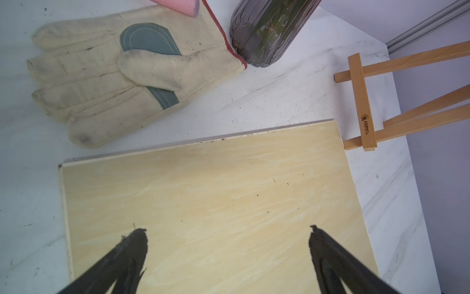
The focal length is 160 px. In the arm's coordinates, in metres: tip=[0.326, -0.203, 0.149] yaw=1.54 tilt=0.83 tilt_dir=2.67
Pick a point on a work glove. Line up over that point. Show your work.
Work glove: pixel (123, 67)
Where the gripper would land: (189, 213)
Gap right in the image ≈ -0.089 m
Gap up in the image ≈ 0.155 m
Image right, in the arm's axes = (cos(yaw), sin(yaw)) = (cos(1.54), sin(1.54)) = (0.031, 1.000)
Image up, in the arm's axes = (-sin(yaw), cos(yaw)) = (-1.000, 0.031)
Move = gap right * image right + gap up * image up = -0.089 * (0.031, 1.000) + 0.155 * (-1.000, 0.031) = (-0.158, -0.084) m
New position = tip + move = (0.326, -0.203) + (-0.158, -0.084) = (0.168, -0.287) m
Length of the move = sqrt((-0.158)^2 + (-0.084)^2) = 0.179 m
Lined up to begin with (within 0.02 m)? 0.179 >= 0.02, so no
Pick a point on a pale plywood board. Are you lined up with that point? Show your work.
Pale plywood board: pixel (199, 192)
Where the gripper would land: (189, 213)
Gap right in the image ≈ 0.012 m
Gap up in the image ≈ 0.024 m
Image right, in the arm's axes = (cos(yaw), sin(yaw)) = (cos(1.54), sin(1.54)) = (0.031, 1.000)
Image up, in the arm's axes = (-sin(yaw), cos(yaw)) = (-1.000, 0.031)
Move = gap right * image right + gap up * image up = 0.012 * (0.031, 1.000) + 0.024 * (-1.000, 0.031) = (-0.024, 0.013) m
New position = tip + move = (0.326, -0.203) + (-0.024, 0.013) = (0.302, -0.190) m
Length of the move = sqrt((-0.024)^2 + 0.013^2) = 0.027 m
Lined up (within 0.02 m)? 0.027 >= 0.02, so no
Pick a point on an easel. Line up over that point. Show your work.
Easel: pixel (408, 123)
Where the gripper would land: (189, 213)
Gap right in the image ≈ 0.359 m
Gap up in the image ≈ 0.133 m
Image right, in the arm's axes = (cos(yaw), sin(yaw)) = (cos(1.54), sin(1.54)) = (0.031, 1.000)
Image up, in the arm's axes = (-sin(yaw), cos(yaw)) = (-1.000, 0.031)
Move = gap right * image right + gap up * image up = 0.359 * (0.031, 1.000) + 0.133 * (-1.000, 0.031) = (-0.122, 0.363) m
New position = tip + move = (0.326, -0.203) + (-0.122, 0.363) = (0.204, 0.160) m
Length of the move = sqrt((-0.122)^2 + 0.363^2) = 0.383 m
Lined up to begin with (within 0.02 m)? 0.383 >= 0.02, so no
